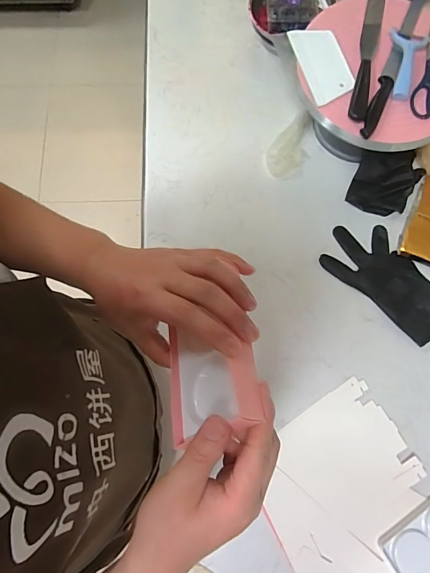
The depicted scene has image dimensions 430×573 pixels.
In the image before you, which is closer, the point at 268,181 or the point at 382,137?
the point at 382,137

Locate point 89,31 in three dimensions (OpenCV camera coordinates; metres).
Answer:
(-0.645, -1.326, 2.050)

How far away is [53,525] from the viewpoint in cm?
25.7

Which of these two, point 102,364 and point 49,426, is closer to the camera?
point 49,426

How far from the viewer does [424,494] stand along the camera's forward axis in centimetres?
55.4

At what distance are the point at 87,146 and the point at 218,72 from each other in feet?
4.033

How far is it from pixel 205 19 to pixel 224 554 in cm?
102.6

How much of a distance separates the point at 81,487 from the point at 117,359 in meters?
0.142

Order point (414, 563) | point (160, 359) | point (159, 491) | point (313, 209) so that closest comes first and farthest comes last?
point (159, 491) → point (160, 359) → point (414, 563) → point (313, 209)

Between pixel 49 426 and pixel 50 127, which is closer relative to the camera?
pixel 49 426

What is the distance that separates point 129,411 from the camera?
39.1 centimetres

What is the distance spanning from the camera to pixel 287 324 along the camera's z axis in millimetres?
650

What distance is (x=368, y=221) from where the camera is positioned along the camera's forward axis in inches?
27.24

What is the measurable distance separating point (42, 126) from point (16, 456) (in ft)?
6.452

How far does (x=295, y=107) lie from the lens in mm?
741

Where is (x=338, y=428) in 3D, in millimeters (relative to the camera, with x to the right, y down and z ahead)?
(207, 237, 596)

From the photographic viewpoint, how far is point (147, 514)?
26.8cm

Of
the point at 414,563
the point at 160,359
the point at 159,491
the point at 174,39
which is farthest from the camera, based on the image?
the point at 174,39

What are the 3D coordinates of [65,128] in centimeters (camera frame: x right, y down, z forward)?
(-69.8, -74.6, 185.6)

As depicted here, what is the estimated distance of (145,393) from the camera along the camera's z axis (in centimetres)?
45.1

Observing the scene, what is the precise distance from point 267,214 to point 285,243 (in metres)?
0.066

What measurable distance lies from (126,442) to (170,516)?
0.129 m

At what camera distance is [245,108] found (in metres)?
0.771
